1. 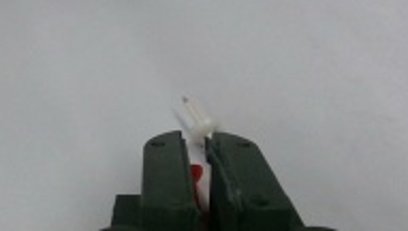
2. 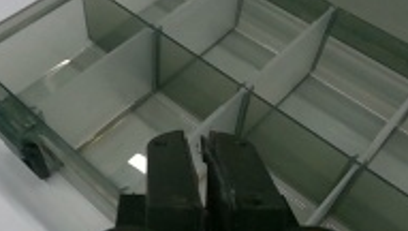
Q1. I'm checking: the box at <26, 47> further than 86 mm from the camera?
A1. Yes.

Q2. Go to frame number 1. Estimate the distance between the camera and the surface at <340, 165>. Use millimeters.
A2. 122

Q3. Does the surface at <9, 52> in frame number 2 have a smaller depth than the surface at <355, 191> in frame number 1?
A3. No.

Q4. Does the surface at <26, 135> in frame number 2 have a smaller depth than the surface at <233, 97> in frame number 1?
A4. No.

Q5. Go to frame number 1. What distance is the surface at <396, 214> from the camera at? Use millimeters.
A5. 115

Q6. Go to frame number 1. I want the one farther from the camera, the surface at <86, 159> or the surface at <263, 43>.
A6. surface at <263, 43>

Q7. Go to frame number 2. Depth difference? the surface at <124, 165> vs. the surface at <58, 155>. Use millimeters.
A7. 40

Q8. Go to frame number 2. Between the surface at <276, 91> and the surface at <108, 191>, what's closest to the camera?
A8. surface at <108, 191>

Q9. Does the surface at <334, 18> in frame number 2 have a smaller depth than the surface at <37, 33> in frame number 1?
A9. No.

